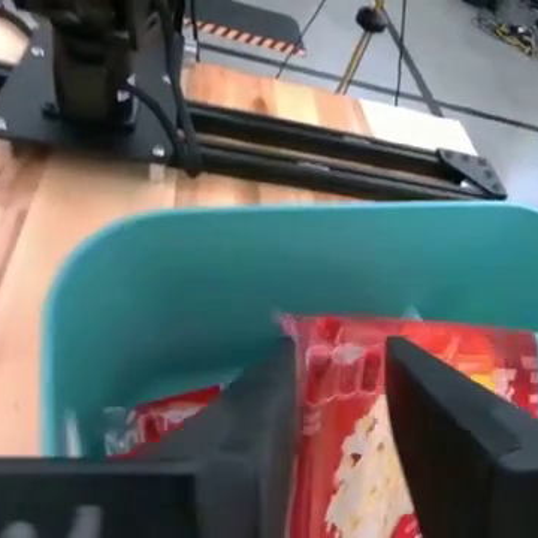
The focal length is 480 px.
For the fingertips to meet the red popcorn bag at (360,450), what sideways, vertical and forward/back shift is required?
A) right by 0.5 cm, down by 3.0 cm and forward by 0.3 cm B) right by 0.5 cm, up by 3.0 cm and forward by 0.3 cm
A
